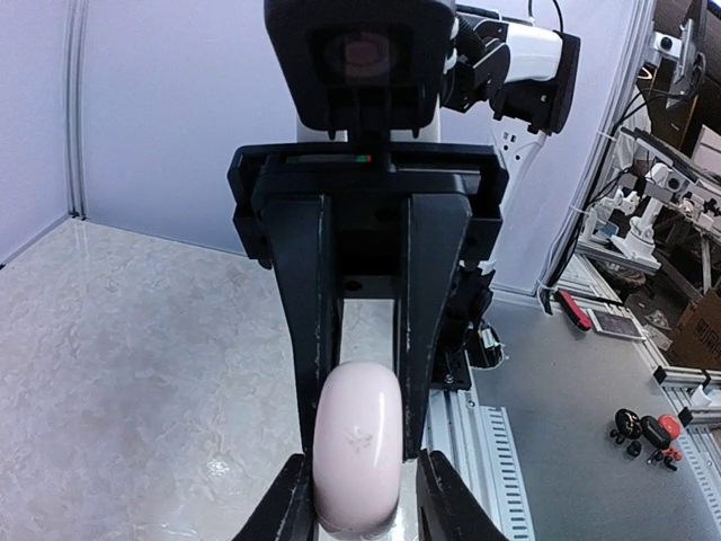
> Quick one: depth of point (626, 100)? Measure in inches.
I'd say 21.9 inches.
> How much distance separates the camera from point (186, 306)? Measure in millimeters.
It's 544 millimeters away.
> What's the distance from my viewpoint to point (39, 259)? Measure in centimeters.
Depth: 53.5 centimeters.
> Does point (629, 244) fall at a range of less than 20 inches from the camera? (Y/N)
N
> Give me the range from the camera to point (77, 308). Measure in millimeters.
Maybe 474 millimeters.
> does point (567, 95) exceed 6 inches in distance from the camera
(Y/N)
Y
